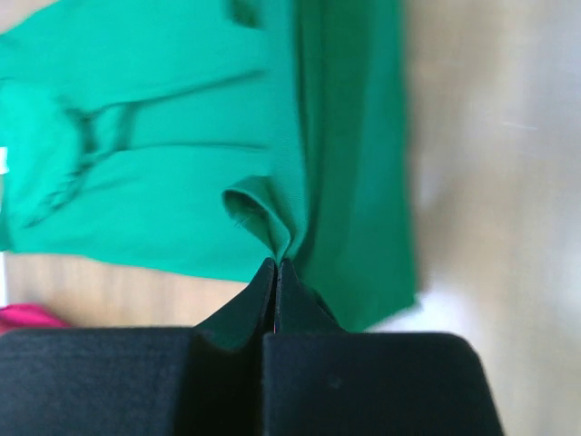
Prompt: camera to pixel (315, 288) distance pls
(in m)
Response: about 0.197 m

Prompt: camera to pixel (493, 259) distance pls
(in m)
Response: about 0.185 m

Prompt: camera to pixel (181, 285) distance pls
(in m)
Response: about 0.304 m

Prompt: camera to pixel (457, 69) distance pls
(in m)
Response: about 0.183 m

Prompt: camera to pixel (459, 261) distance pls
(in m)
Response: about 0.193 m

